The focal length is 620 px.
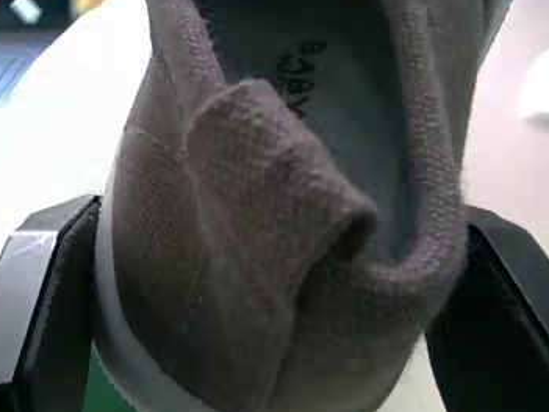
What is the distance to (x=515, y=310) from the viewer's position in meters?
0.073

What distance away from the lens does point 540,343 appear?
0.227 feet

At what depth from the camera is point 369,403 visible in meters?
0.077

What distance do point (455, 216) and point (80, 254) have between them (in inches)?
1.91

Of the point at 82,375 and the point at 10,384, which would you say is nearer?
the point at 10,384

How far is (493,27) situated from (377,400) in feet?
0.207

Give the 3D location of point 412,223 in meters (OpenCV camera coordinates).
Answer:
(0.014, 0.002, 0.067)

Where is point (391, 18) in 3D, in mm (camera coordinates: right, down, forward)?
(13, -21, 71)

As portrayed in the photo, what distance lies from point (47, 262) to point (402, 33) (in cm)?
5.0

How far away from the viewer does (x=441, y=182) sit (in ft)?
0.220

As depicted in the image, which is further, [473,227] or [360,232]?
[473,227]

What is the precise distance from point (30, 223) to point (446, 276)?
55mm

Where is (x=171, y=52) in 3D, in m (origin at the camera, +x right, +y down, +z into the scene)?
(-0.012, -0.018, 0.069)

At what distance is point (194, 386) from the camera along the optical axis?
2.99 inches

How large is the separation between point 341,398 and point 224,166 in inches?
1.23

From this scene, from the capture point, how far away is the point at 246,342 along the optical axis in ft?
0.218

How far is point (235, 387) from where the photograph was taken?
71 millimetres

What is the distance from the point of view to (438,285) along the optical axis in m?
0.064

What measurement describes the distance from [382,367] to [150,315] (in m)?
0.029

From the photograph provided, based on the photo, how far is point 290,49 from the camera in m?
0.092

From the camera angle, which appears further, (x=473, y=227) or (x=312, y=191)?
(x=473, y=227)
